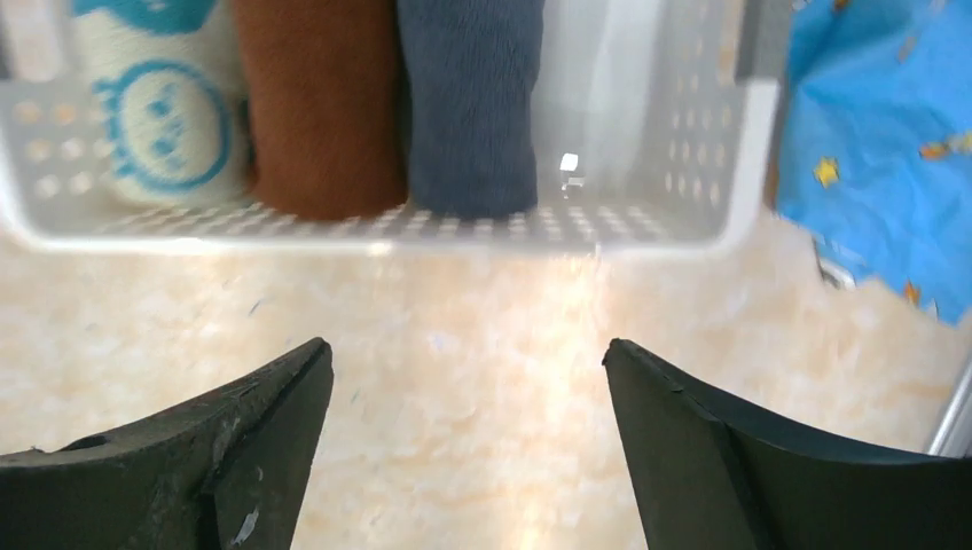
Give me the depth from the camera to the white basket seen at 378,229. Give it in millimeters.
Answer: I'd say 203 millimetres.
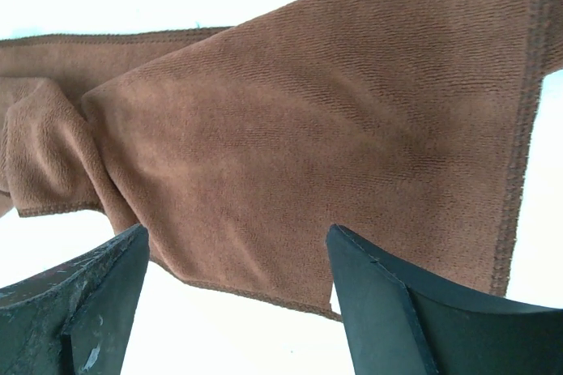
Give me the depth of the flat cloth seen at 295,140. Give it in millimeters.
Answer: I'd say 188 millimetres.
